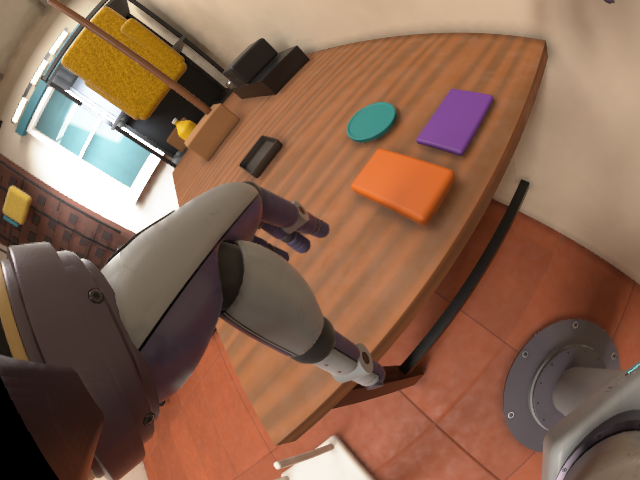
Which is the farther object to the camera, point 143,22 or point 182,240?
point 143,22

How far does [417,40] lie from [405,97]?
0.944 feet

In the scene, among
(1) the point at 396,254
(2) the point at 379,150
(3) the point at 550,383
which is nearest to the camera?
(1) the point at 396,254

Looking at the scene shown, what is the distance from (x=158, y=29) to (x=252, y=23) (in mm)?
1606

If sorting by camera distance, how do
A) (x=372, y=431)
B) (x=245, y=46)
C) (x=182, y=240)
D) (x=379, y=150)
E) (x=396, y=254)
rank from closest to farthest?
(x=182, y=240) < (x=396, y=254) < (x=379, y=150) < (x=372, y=431) < (x=245, y=46)

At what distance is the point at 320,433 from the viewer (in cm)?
106.9

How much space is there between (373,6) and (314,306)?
85.5cm

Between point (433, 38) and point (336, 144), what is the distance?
43.5cm

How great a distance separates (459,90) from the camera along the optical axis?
1.175ft

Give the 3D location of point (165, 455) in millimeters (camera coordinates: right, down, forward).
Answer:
(-1698, 2369, 1707)

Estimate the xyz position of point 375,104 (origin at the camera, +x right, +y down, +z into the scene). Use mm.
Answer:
(117, -287, 478)

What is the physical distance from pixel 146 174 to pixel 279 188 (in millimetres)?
2833

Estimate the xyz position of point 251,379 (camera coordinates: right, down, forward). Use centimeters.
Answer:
(-12.0, 24.5, 39.0)

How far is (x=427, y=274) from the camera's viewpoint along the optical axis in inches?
11.63

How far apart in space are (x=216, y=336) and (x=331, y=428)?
126.9cm

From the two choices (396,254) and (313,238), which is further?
(313,238)

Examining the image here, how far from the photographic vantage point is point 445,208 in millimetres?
314

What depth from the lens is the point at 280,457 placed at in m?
1.110

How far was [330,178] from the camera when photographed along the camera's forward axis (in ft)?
1.578

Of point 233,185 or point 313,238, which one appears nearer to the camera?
point 233,185

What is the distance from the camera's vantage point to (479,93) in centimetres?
32.9

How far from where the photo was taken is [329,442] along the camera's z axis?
3.196 feet

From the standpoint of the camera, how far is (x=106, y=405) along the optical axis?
0.027m
